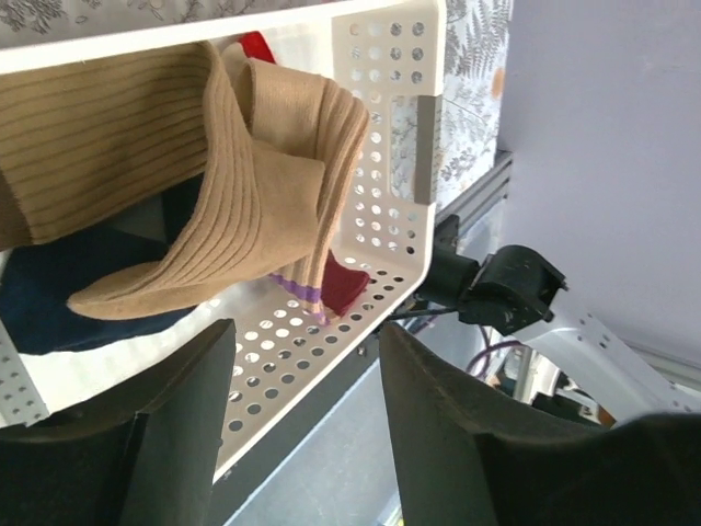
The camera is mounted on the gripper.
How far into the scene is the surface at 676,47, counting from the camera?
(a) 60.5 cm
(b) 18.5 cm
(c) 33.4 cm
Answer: (a) 60.5 cm
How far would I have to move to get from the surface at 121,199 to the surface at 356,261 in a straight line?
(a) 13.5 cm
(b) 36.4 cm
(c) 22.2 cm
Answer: (c) 22.2 cm
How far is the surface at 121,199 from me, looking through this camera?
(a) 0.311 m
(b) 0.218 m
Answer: (b) 0.218 m
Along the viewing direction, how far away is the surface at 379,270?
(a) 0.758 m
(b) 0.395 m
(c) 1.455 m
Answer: (b) 0.395 m
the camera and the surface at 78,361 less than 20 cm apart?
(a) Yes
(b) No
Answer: (b) No
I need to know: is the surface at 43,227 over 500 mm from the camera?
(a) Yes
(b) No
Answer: (b) No
